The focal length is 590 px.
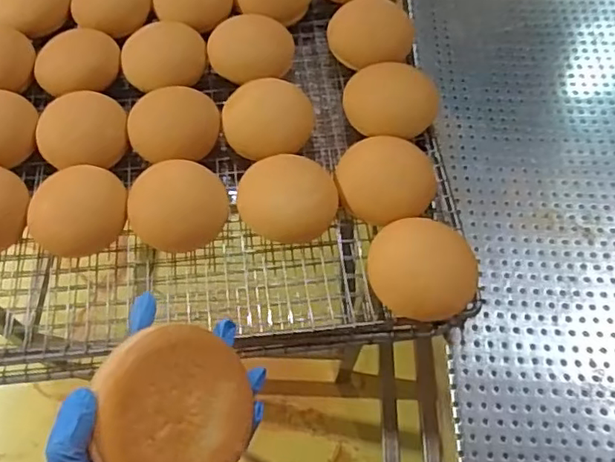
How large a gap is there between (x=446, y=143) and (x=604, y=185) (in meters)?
0.17

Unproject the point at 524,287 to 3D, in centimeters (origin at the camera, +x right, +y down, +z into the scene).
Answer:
(21.2, 5.5, 60.6)

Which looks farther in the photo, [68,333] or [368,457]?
[368,457]

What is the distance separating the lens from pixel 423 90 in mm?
637

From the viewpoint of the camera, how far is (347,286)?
0.59 metres

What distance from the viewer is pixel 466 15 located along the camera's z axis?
0.78 m

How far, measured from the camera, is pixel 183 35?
0.66 m

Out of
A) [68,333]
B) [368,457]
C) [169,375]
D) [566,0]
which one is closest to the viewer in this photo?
[169,375]

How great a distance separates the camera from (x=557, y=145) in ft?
2.28

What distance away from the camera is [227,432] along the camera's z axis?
34.3 cm

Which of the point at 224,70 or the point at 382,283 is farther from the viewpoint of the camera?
the point at 224,70

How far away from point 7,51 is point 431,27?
1.712 ft

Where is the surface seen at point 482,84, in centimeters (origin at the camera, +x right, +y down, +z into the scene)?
(20.7, -17.6, 72.6)

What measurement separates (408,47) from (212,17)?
9.52 inches

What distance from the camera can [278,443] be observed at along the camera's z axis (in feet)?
4.41

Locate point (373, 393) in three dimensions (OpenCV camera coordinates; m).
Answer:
(0.147, 0.374, 1.397)

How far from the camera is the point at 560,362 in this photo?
575 millimetres

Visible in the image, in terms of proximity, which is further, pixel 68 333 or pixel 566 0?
pixel 566 0

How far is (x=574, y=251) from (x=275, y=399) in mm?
901

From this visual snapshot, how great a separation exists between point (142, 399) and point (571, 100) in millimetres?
626

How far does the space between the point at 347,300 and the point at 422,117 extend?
0.709ft

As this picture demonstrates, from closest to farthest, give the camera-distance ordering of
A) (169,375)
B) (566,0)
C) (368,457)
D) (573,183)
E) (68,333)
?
(169,375) → (68,333) → (573,183) → (566,0) → (368,457)

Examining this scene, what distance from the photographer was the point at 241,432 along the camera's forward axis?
0.35 meters
